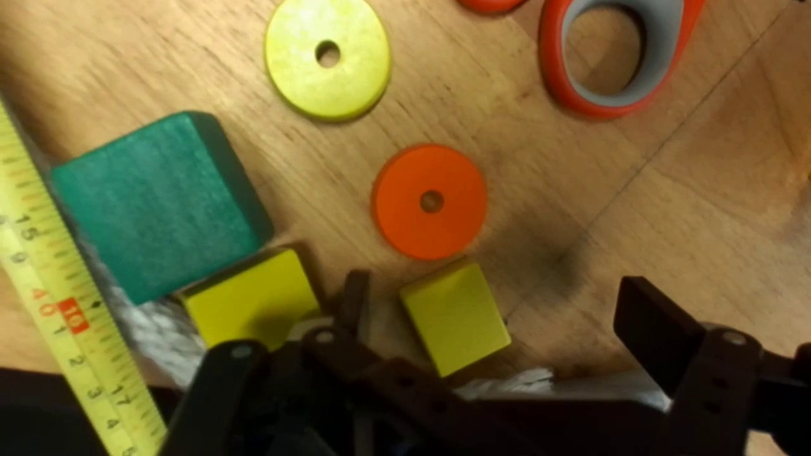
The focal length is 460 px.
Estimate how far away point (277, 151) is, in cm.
14.6
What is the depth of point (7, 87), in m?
0.132
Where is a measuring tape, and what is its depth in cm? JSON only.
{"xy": [43, 261], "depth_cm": 11.8}
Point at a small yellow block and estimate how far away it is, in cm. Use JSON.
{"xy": [448, 301], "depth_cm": 15.1}
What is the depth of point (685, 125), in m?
0.163
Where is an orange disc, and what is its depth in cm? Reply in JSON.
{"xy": [429, 194], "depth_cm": 15.0}
